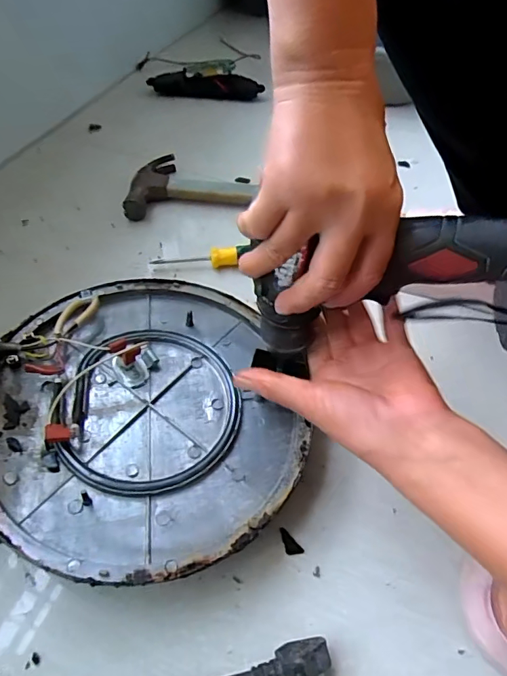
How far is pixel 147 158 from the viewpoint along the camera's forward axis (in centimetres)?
74.7

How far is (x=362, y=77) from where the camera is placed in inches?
9.12

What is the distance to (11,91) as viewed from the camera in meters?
1.320

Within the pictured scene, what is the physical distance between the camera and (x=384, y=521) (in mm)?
390

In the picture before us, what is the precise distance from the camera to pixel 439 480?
24.7 cm

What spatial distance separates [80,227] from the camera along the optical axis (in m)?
0.623

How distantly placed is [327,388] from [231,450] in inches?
5.32

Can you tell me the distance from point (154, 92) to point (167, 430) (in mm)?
699

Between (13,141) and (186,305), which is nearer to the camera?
(186,305)

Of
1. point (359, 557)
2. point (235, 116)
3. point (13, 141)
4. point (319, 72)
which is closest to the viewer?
point (319, 72)

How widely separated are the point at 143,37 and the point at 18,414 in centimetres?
138.4

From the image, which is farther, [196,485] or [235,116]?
[235,116]

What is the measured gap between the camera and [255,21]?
1.119 meters

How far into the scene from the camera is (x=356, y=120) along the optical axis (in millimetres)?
235

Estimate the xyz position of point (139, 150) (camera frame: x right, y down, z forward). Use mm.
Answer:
(-189, -311, 771)

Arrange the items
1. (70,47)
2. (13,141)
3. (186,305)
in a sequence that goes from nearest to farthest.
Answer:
(186,305) < (70,47) < (13,141)

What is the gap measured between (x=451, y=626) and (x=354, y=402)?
0.213 metres

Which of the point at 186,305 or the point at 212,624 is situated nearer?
the point at 212,624

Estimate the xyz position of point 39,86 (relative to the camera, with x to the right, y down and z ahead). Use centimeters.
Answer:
(-61.5, -72.5, 134.3)

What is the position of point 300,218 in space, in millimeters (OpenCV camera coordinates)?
(24, -61, 239)

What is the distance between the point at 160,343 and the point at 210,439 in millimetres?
111

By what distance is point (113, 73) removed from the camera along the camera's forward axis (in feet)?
4.707

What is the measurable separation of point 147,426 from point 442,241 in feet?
0.886
